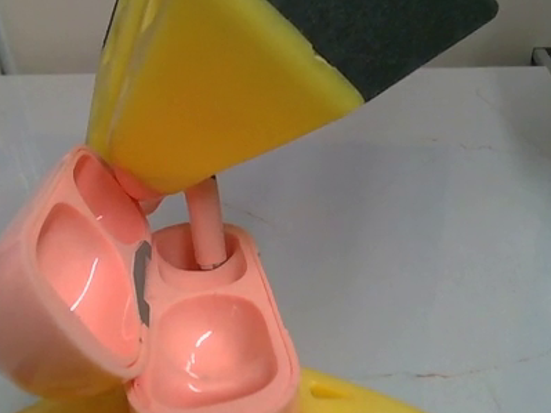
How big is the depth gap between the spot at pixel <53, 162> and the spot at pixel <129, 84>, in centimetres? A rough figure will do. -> 39
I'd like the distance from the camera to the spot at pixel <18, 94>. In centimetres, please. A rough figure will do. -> 65
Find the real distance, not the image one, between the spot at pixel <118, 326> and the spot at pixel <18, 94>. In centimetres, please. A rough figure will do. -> 67
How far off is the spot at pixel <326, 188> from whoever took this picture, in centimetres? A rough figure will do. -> 40
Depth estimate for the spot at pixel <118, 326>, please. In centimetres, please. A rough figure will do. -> 7
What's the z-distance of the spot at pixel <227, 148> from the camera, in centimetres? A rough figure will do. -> 9
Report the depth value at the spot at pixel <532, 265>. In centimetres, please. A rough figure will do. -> 32
